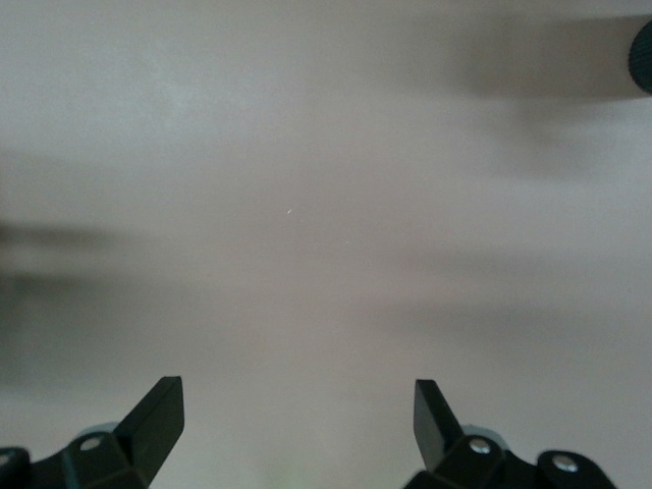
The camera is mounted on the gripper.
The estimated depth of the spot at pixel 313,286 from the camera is 56cm.
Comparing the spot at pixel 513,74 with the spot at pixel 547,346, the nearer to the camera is the spot at pixel 513,74.
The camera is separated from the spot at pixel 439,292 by 56cm.
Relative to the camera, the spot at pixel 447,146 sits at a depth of 52cm.
